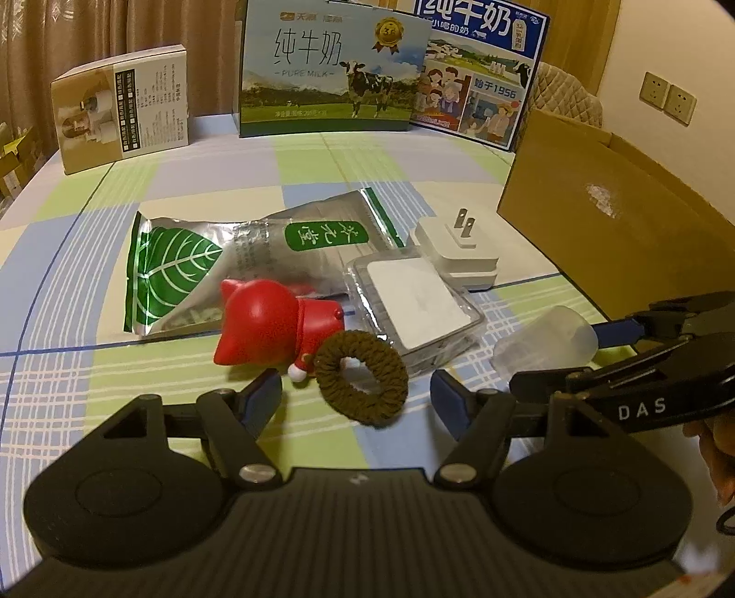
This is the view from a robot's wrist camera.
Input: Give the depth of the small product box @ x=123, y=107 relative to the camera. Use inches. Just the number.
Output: 11.4
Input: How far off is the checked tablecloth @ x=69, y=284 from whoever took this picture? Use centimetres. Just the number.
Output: 19.2
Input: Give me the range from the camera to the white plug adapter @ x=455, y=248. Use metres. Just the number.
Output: 0.242
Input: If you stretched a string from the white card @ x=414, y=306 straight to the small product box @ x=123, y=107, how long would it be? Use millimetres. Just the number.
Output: 398
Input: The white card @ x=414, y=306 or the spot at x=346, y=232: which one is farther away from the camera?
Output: spot at x=346, y=232
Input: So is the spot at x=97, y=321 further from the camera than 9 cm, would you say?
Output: yes
